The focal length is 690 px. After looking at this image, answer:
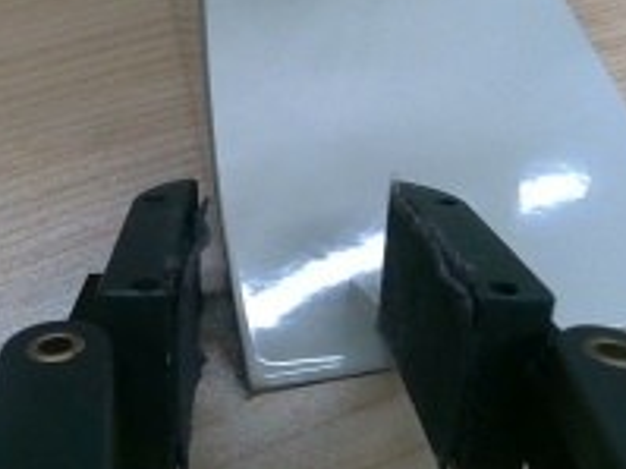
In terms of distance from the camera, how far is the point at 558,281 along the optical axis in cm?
12.3

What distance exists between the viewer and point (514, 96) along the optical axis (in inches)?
5.61

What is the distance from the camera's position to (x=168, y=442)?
74 mm

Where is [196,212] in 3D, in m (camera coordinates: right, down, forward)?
(-0.016, -0.003, 0.093)

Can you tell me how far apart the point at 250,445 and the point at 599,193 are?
7.9 centimetres

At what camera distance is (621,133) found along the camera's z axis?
0.463 ft

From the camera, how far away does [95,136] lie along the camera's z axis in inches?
4.86

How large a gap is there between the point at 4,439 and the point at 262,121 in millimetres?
87

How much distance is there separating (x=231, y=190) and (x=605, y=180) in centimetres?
7.0

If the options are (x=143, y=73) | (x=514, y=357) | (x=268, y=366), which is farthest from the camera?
(x=143, y=73)

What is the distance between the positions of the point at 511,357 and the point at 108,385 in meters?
0.041

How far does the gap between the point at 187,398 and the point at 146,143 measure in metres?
0.060

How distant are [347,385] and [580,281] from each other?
0.045 m

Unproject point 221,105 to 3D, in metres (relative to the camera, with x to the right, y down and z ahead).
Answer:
(-0.018, -0.025, 0.131)

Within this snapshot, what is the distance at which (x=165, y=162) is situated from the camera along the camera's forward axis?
12.3 centimetres

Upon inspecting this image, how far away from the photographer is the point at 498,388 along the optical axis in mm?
74

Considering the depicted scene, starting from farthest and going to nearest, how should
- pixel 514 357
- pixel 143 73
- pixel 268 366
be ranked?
pixel 143 73 > pixel 268 366 > pixel 514 357

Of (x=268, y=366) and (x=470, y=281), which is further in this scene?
(x=268, y=366)

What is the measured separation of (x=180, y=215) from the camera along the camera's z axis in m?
0.086

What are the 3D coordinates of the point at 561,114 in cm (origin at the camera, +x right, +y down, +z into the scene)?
(4.9, -2.4, 14.2)

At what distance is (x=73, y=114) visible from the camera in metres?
0.125

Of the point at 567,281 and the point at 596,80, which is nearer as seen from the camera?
the point at 567,281

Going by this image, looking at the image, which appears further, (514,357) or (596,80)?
(596,80)
